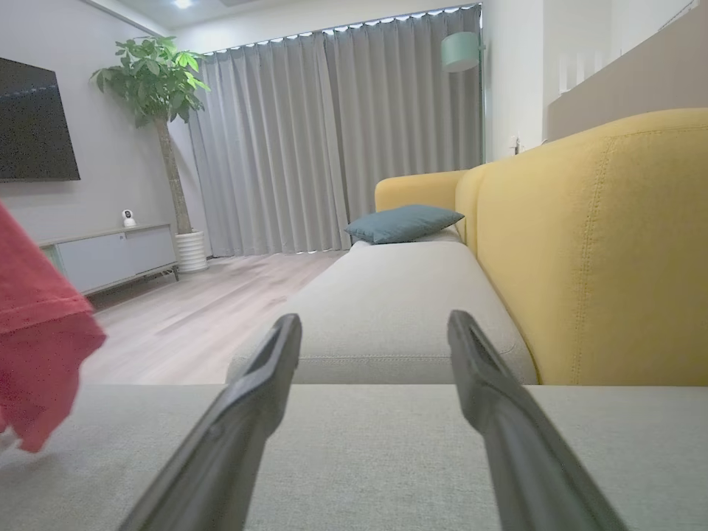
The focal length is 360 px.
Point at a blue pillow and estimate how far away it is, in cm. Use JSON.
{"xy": [410, 222], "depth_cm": 173.0}
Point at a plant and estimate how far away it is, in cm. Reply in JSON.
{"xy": [154, 83], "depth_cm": 291.7}
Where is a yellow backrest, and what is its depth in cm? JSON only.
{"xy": [646, 223], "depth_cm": 44.3}
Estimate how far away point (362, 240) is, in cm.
187.1
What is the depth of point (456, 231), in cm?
199.5
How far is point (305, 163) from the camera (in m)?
3.73
